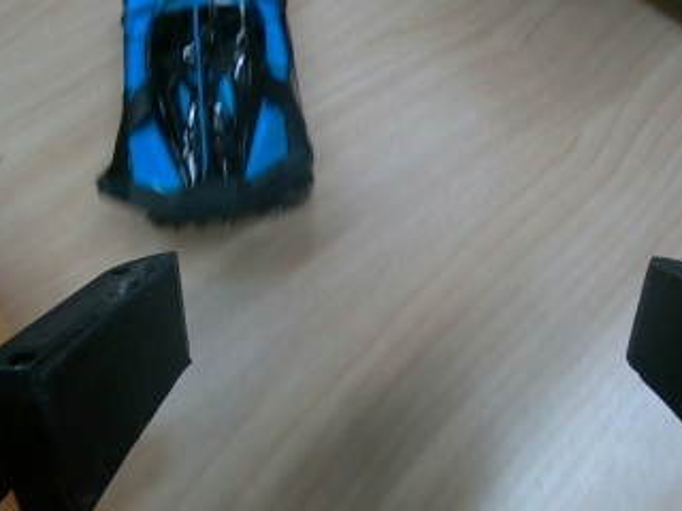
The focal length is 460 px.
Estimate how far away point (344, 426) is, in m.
0.147
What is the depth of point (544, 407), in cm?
14.9
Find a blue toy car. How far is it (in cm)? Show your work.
Location: (203, 101)
Endpoints: (122, 111), (301, 111)
Size in pixels = 301 - 122 = 179 px
True size: about 6.3 cm
Depth = focal length * true size / size in pixels = 460 * 6.3 / 179 = 16.2 cm
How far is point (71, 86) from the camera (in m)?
0.200
